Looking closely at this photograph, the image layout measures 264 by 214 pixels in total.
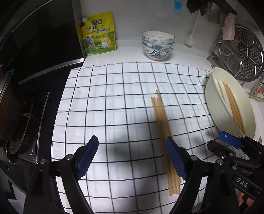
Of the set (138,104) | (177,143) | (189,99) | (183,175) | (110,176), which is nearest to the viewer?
(183,175)

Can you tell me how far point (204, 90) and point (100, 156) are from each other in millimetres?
381

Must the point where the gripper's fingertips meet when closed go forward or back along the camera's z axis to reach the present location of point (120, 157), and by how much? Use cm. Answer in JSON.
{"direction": "forward", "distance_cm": 5.4}

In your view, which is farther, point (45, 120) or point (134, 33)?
point (134, 33)

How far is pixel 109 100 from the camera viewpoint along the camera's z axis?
0.245 meters

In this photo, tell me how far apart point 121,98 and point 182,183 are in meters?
0.252

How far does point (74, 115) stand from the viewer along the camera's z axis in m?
0.215

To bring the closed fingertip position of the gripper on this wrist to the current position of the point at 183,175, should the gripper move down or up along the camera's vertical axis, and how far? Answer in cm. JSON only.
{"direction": "down", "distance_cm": 1.7}

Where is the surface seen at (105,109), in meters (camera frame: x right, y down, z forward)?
(-0.062, -0.003, 0.233)

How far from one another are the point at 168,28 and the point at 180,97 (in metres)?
0.329

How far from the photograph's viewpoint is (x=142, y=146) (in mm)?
199

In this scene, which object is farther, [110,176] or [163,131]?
[163,131]

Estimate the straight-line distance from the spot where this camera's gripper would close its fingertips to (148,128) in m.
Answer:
0.094

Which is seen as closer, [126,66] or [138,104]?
[138,104]

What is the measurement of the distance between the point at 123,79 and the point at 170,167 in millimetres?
253

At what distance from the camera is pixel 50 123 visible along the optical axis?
0.677 feet

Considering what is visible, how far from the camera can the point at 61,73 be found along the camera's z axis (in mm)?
298

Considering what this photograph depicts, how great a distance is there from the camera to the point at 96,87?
0.261m

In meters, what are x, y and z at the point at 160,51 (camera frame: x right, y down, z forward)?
(0.094, -0.194, 0.286)

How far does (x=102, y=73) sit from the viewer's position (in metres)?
0.281

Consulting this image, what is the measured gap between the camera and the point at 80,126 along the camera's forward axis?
20.6 centimetres

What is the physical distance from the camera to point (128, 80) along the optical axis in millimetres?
277

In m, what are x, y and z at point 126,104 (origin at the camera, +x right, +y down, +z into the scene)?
(-0.012, -0.015, 0.243)

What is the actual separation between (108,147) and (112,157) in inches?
0.93

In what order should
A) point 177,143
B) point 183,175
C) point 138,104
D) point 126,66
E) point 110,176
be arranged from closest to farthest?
point 183,175 → point 110,176 → point 177,143 → point 138,104 → point 126,66

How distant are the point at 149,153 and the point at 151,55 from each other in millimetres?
307

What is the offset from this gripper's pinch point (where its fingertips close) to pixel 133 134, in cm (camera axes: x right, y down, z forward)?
(0.5, 1.6, 7.9)
